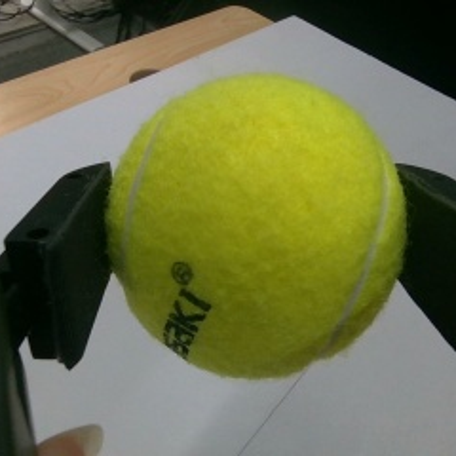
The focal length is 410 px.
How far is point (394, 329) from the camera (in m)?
0.280
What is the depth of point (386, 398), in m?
0.248
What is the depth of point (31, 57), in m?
1.669
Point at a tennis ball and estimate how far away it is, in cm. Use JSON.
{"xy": [255, 213], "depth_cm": 6.1}
